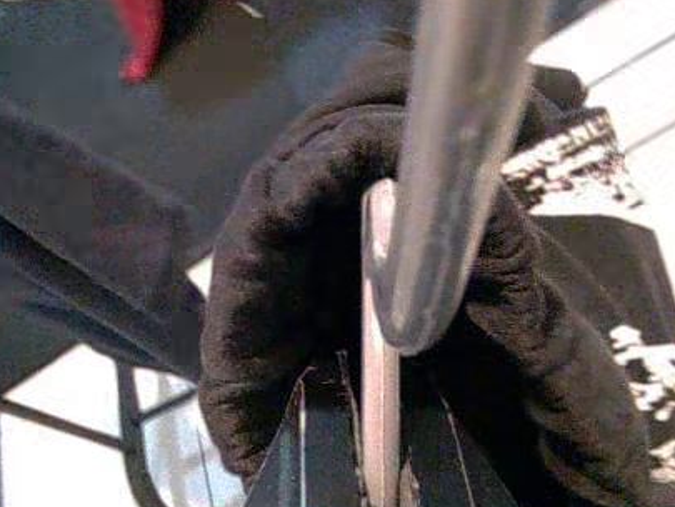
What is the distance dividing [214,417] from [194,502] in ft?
3.16

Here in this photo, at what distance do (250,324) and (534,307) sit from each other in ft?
0.13

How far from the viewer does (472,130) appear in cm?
5.7

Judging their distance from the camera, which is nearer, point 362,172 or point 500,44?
point 500,44

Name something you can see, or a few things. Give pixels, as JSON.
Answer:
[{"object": "silver hanger", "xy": [465, 102]}]

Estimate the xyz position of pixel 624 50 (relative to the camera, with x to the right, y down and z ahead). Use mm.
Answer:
(400, -283, 981)

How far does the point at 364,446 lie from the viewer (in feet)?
0.25

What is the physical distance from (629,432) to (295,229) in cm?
5.4

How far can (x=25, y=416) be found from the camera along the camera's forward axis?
764 mm

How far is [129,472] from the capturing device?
87.9 cm

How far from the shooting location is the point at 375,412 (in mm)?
75

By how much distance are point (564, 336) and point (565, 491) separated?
0.03m

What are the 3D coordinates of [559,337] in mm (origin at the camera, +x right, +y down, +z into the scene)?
(29, 11, 89)

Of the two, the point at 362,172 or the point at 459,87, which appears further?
the point at 362,172

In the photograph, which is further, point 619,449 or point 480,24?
point 619,449

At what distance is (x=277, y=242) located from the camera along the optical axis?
0.299 feet

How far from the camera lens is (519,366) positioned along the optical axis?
0.299ft

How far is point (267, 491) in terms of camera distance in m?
0.07
